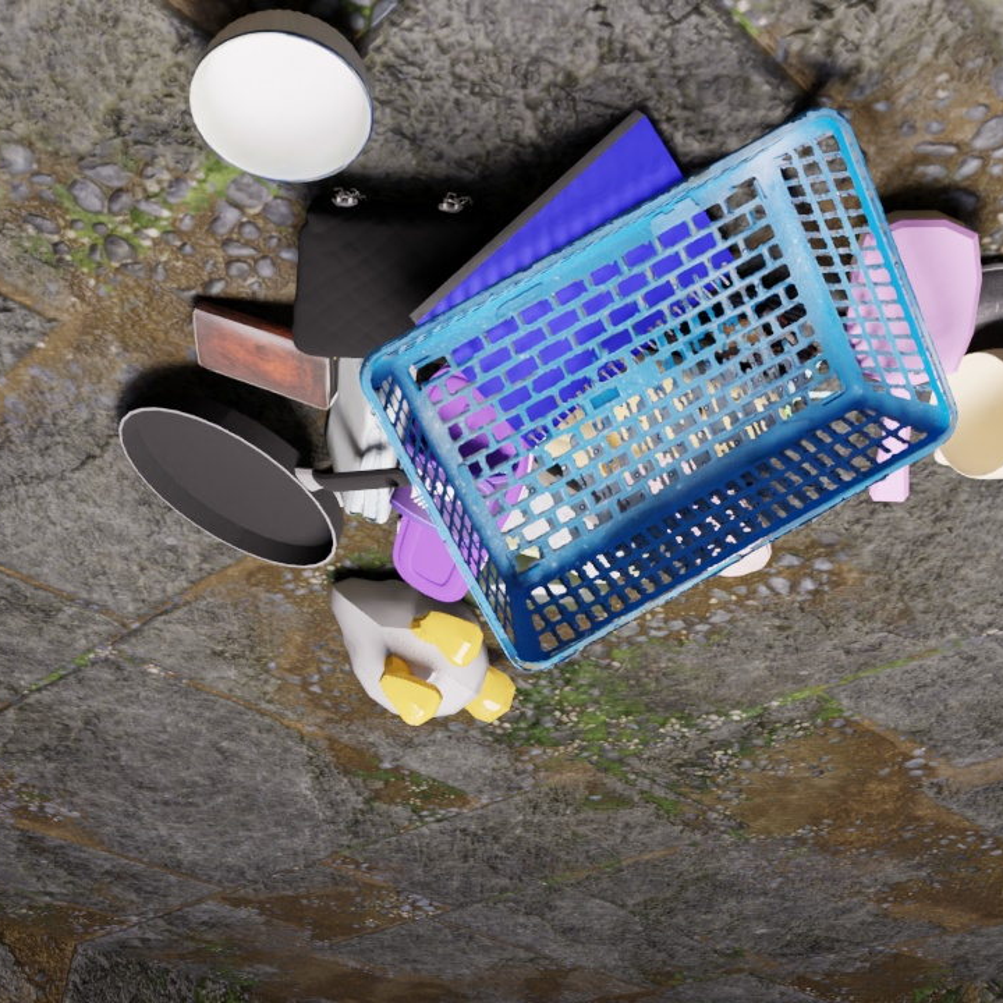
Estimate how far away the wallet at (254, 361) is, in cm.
106.0
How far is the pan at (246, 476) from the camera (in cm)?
112.7
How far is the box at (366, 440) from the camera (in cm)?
109.8
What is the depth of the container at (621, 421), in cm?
89.3
